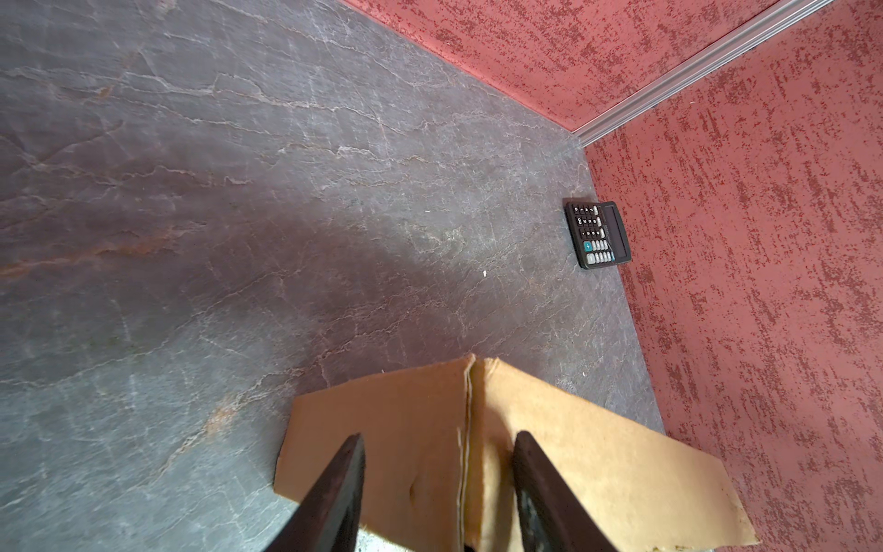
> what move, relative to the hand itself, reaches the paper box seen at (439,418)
0.1 inches to the right, 0.2 inches up, 0.3 inches forward
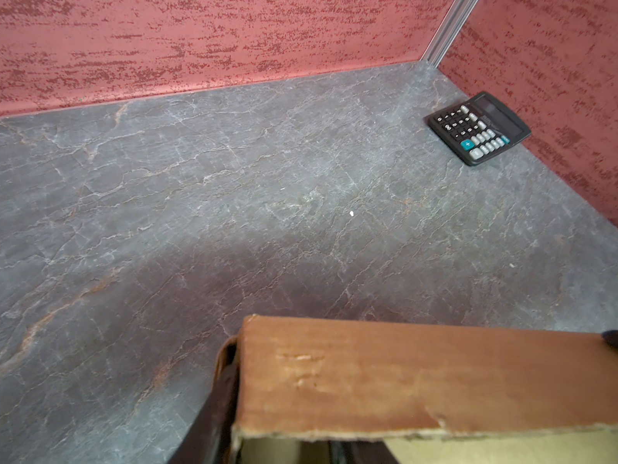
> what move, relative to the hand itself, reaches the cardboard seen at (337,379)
0.8 inches to the right, 0.3 inches up, 0.2 inches back
